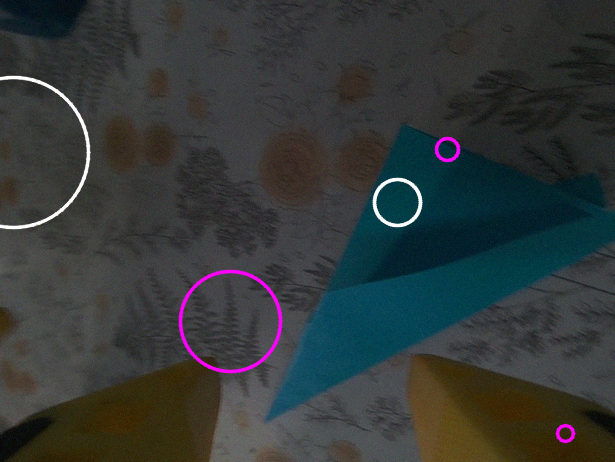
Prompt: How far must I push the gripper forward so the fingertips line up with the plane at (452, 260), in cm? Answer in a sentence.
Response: The along-axis distance from the fingertips to the plane at (452, 260) works out to 5.7 cm.

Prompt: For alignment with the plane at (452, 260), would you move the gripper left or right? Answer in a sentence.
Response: The plane at (452, 260) is positioned to the gripper's right.

